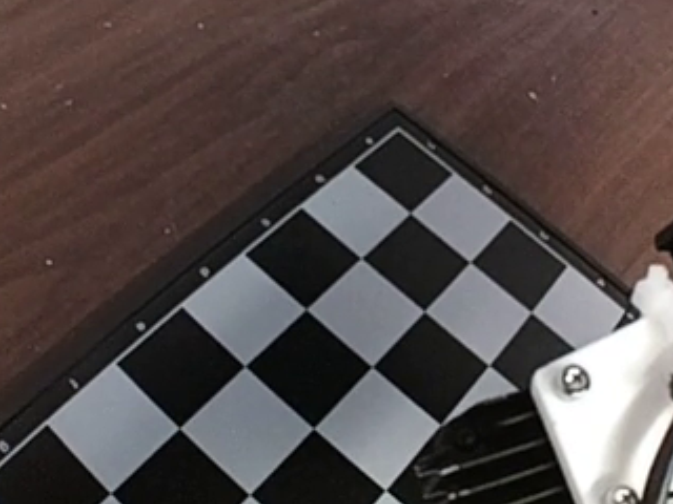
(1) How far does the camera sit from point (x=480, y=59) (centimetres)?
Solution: It's 37.2 cm away.
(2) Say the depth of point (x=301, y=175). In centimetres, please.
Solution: Approximately 28.7 cm.
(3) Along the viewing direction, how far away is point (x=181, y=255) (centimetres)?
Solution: Estimated at 27.6 cm.
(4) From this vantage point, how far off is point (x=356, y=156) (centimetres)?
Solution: The depth is 29.7 cm.
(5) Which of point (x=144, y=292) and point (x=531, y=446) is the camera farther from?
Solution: Point (x=144, y=292) is deeper.
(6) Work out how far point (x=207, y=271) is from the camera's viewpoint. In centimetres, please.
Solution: It's about 25.7 cm away.
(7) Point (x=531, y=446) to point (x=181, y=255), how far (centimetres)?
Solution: approx 18.1 cm
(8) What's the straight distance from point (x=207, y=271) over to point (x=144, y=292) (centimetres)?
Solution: It comes to 2.5 cm.
